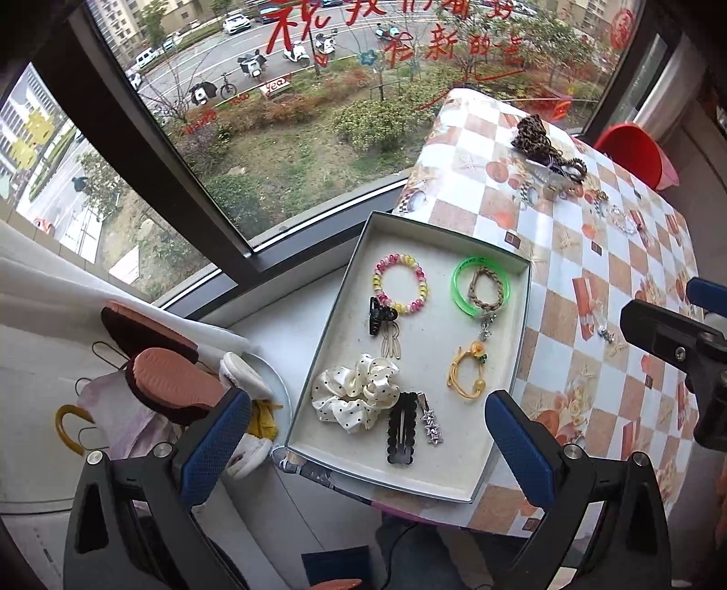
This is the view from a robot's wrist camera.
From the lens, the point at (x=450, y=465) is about 27.4 cm away.
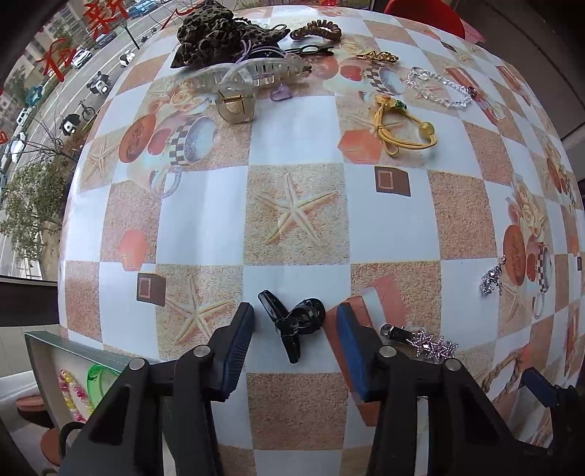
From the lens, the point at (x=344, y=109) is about 14.7 cm away.
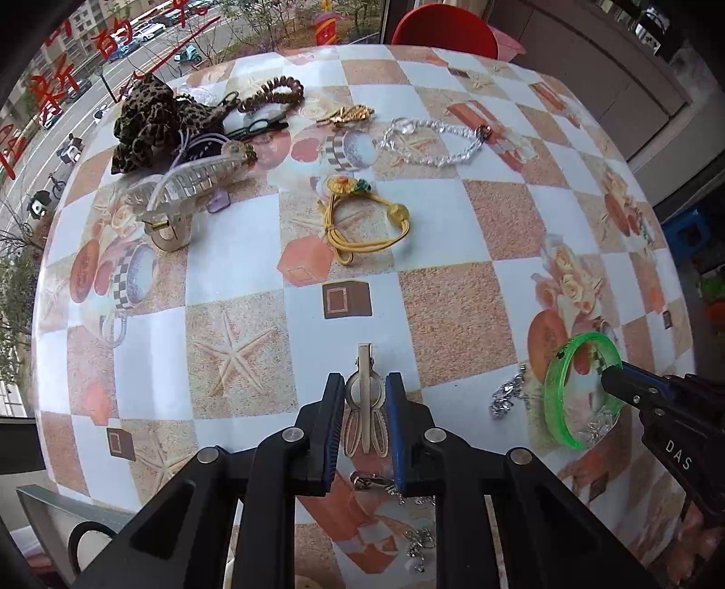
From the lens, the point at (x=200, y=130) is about 15.4 cm away.
